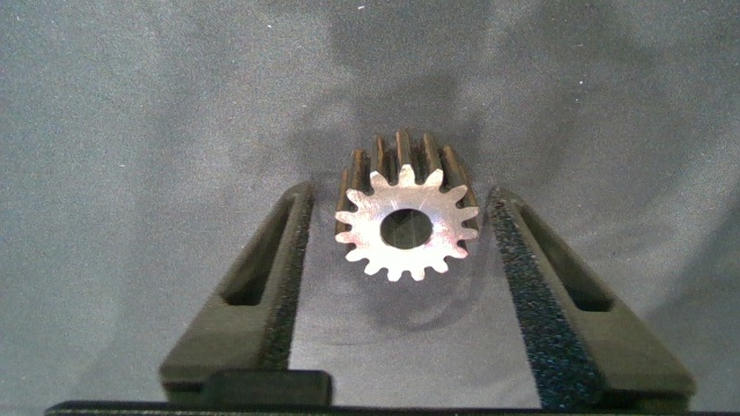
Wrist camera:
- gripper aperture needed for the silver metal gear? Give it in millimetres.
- 39 millimetres
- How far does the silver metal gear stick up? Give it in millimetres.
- 25 millimetres
